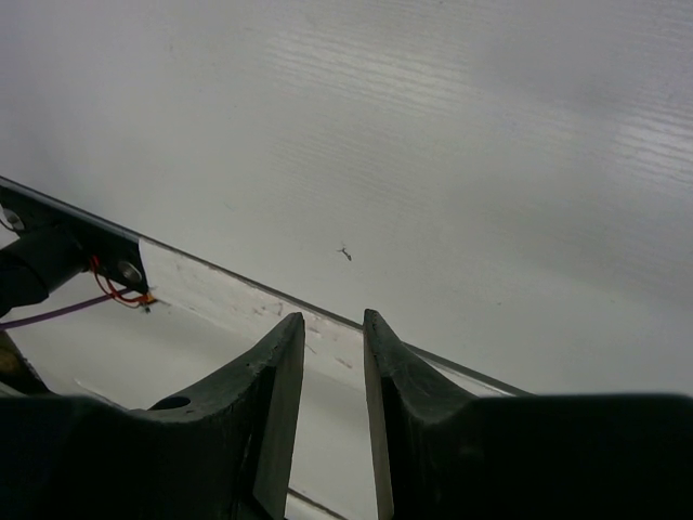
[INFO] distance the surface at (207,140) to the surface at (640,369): 0.34 m.
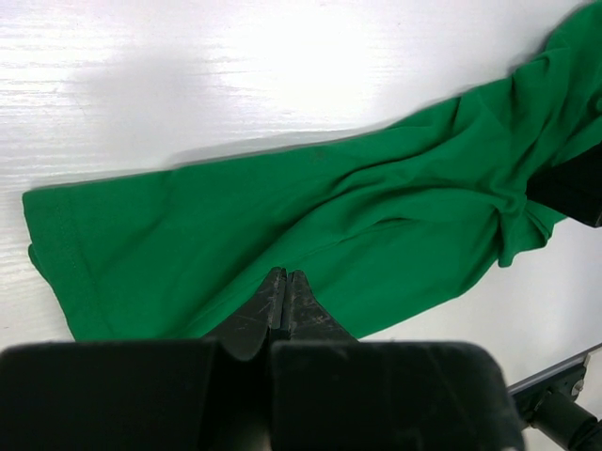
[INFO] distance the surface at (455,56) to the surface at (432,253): 0.16 m.
